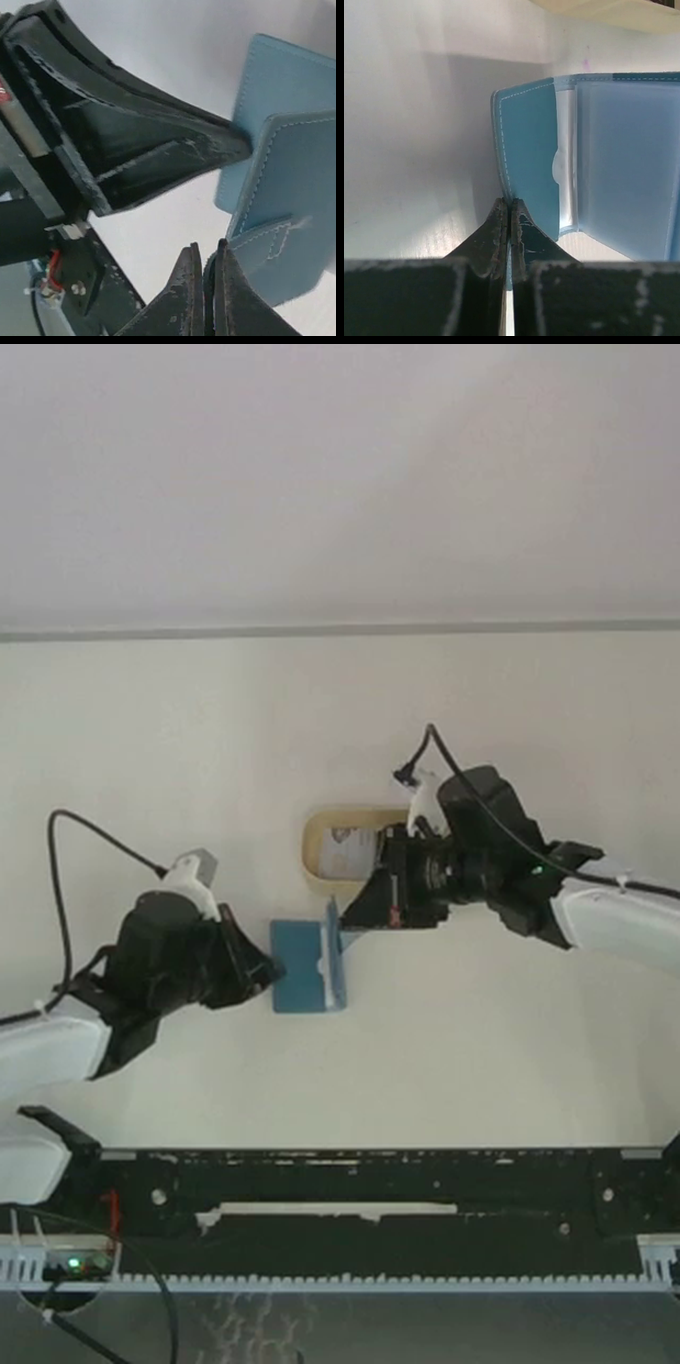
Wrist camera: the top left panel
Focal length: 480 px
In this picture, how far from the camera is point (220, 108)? 29.0 cm
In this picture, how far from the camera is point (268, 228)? 17.7 cm
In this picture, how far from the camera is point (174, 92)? 32.4 cm
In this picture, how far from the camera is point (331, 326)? 23.7 cm
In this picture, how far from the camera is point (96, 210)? 24.8 cm
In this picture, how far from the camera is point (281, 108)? 22.2 cm
